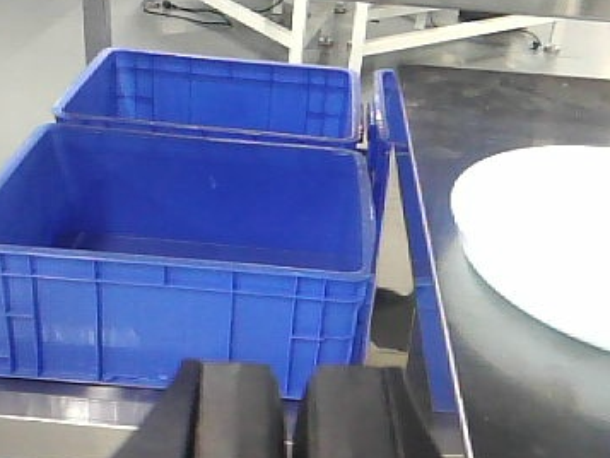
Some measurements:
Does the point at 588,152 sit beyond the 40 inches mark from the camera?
No.
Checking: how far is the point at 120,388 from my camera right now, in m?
0.878 meters.
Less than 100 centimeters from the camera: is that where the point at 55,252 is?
Yes.
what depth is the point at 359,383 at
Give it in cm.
10.6 centimeters.
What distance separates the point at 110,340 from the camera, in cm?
86.0 centimeters.
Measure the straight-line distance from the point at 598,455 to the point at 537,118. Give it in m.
0.342 meters.
